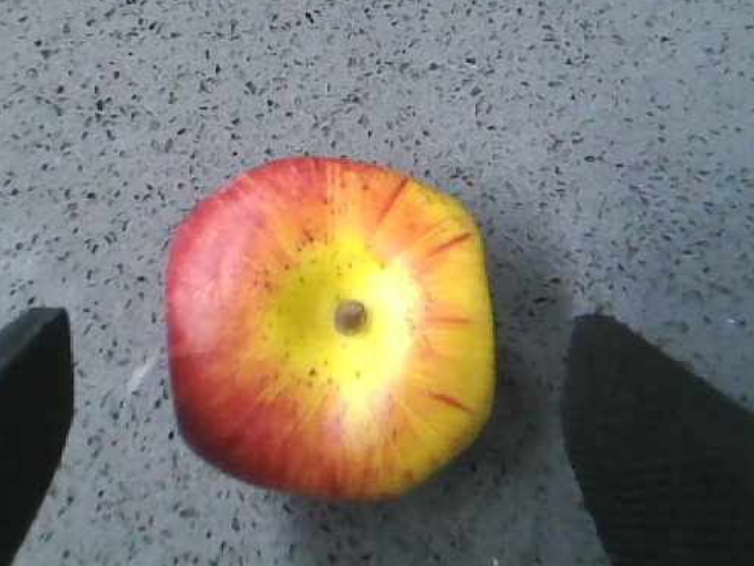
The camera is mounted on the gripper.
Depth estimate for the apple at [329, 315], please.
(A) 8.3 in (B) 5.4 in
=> (B)
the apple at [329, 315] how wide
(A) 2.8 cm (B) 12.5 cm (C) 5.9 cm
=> (C)
